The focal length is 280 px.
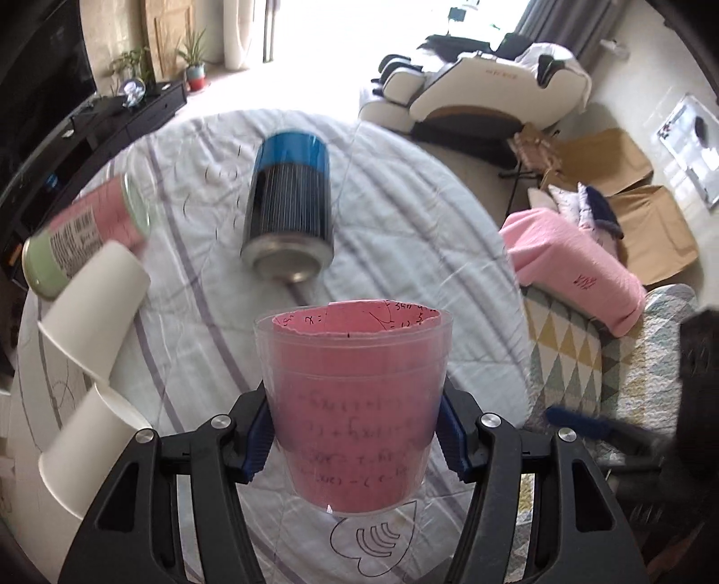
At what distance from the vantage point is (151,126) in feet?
3.652

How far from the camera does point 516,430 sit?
6.6 centimetres

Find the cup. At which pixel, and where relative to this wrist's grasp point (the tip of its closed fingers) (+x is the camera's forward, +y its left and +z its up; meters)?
[355,404], offset (-0.058, -0.001, 0.005)

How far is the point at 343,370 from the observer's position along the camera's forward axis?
7.1 centimetres

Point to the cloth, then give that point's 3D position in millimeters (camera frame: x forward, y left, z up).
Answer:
(405, 234), at (241, -47, 55)

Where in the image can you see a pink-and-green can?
(86, 234)

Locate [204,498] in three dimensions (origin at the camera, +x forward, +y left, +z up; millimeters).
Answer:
(44, 35, -47)

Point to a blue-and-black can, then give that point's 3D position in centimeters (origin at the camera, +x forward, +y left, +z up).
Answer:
(290, 211), at (16.4, 3.9, 5.2)

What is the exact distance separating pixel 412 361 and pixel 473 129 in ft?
5.737

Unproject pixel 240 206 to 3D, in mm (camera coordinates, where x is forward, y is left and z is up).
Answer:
(225, 101, 80)

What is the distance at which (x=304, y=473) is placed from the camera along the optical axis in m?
0.082

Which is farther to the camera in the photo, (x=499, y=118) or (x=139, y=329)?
(x=499, y=118)

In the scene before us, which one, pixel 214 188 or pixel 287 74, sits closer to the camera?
pixel 214 188

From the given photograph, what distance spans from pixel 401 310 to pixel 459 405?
0.047 metres

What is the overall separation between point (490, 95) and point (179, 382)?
5.498ft

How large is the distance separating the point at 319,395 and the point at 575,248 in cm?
75.8

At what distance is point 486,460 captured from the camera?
6.1cm

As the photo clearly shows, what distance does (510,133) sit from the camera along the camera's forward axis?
4.233 ft

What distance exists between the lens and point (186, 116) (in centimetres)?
128.0

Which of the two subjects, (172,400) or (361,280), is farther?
(361,280)

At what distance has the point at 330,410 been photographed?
0.073 m
